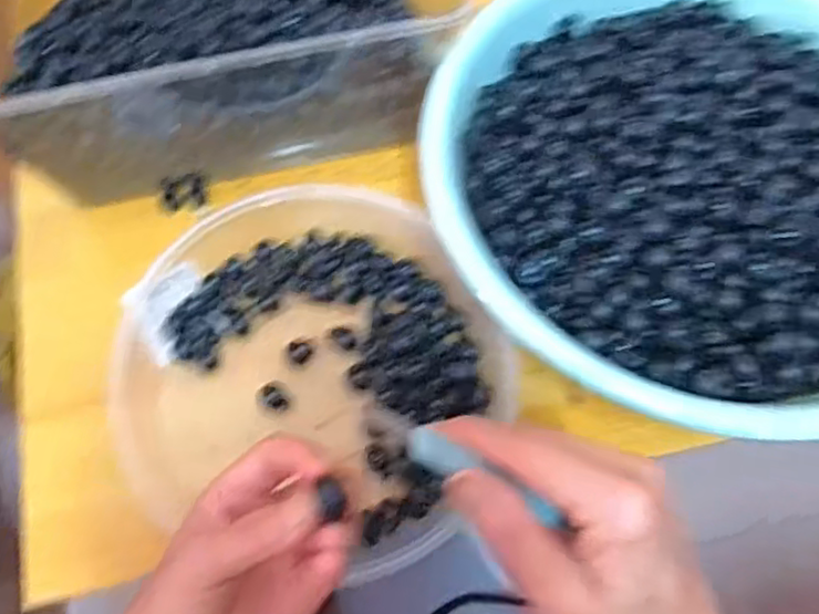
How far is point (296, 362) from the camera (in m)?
0.41
